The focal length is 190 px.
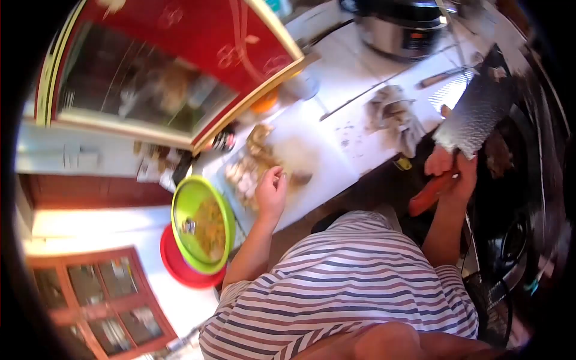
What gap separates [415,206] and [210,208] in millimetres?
662

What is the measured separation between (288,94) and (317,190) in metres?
0.30

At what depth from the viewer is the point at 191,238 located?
67.0 centimetres

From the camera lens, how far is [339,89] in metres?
0.52

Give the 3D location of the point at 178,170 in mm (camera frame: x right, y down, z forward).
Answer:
(-523, -43, 685)

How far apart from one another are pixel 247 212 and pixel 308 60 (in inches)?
19.82

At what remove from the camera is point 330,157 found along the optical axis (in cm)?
50.2

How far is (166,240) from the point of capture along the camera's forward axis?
4.335ft

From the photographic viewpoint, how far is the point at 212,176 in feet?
2.25

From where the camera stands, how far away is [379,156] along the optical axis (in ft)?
1.50

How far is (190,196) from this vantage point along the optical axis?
0.65 meters

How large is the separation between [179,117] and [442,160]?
82.7 centimetres

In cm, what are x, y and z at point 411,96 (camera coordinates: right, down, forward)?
(32.4, -24.1, 41.2)

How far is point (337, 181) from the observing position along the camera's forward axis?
493mm

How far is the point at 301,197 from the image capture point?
0.52m

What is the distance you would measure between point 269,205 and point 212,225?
0.37 metres

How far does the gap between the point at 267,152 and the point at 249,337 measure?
46.3 cm

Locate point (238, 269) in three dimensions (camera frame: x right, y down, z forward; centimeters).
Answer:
(-13.3, 19.9, 36.5)
